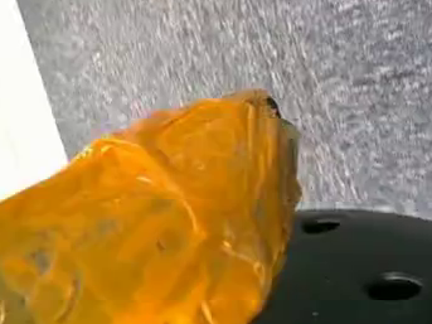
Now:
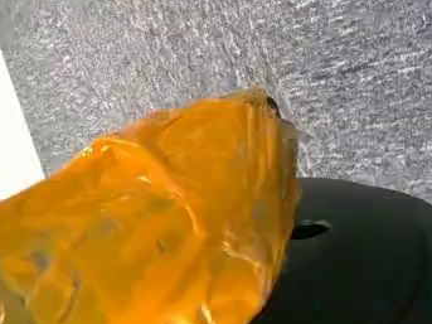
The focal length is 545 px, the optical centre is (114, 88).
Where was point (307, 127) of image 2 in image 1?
[346, 135]
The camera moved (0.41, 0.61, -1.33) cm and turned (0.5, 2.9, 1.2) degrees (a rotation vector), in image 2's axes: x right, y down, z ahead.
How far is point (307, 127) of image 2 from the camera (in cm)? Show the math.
Same point in image 1: (346, 135)
Lens distortion: small
With the camera's turn undone = (346, 135) rotated by (-0.5, -2.9, -1.2) degrees = (315, 134)
Shift in x = 315 − 307 = 8 px, too small to triangulate
Depth by eye ≈ 54.9 cm
